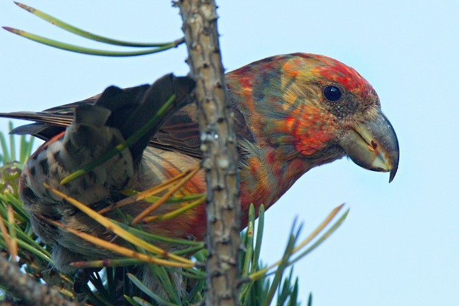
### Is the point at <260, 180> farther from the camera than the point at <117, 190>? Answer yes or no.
yes

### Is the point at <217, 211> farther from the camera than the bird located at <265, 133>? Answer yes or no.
no

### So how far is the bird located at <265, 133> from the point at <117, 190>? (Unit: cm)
7.4 centimetres

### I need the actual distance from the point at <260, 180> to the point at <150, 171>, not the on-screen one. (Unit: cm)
4.2 centimetres

